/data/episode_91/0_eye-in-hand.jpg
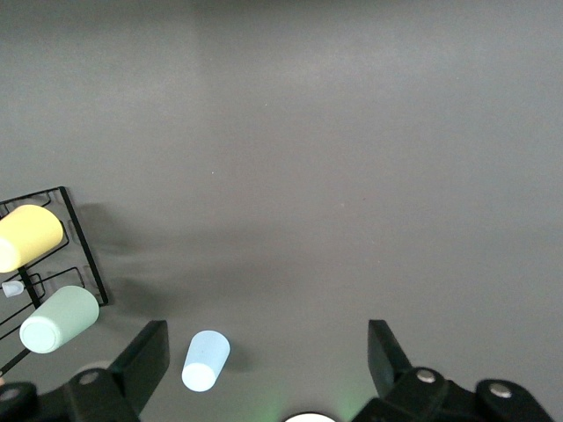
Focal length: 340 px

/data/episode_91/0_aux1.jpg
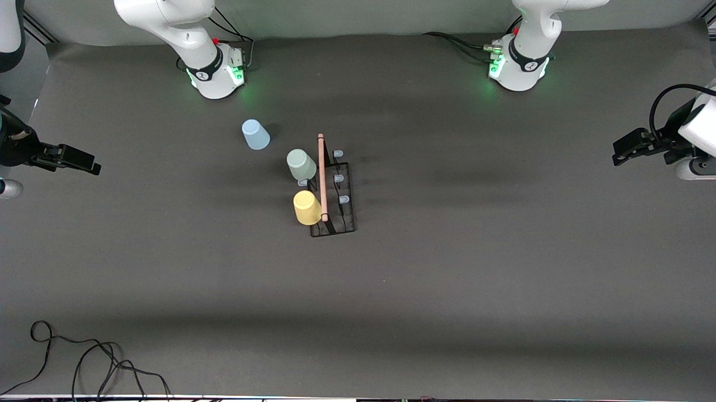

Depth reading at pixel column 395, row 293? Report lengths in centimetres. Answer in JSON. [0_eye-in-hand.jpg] {"result_cm": 61.5}
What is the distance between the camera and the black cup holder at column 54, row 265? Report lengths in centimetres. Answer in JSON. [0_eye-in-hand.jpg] {"result_cm": 61.6}
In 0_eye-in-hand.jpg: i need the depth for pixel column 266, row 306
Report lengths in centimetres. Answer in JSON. {"result_cm": 62.8}
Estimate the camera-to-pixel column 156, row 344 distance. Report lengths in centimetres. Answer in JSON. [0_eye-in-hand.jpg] {"result_cm": 13.8}
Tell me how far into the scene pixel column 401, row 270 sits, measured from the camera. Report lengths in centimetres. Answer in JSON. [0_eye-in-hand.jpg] {"result_cm": 60.3}
